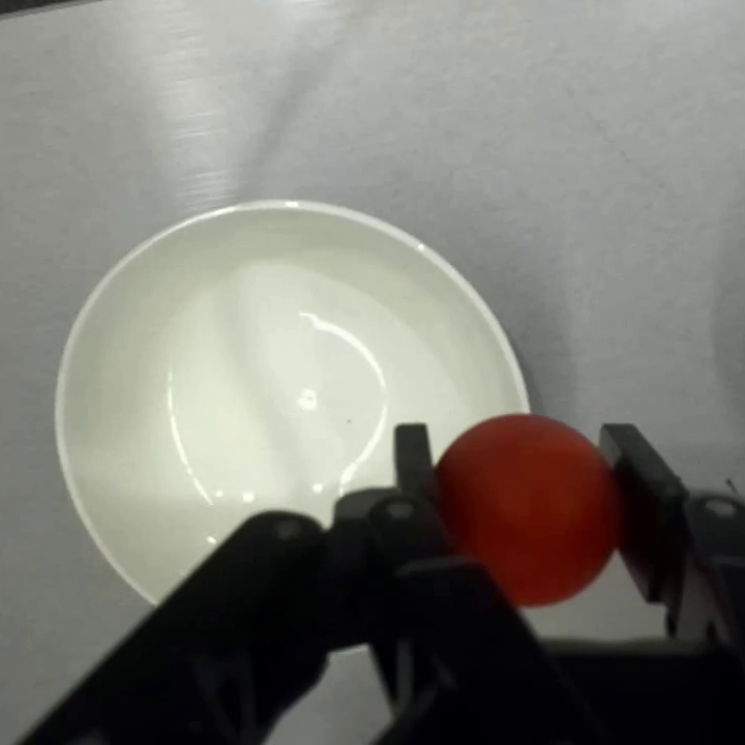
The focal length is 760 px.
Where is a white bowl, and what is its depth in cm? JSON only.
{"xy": [281, 332], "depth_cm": 33.2}
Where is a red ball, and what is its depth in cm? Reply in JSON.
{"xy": [526, 482], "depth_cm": 14.9}
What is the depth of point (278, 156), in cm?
32.8
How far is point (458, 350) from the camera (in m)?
0.302
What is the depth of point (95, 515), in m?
0.297
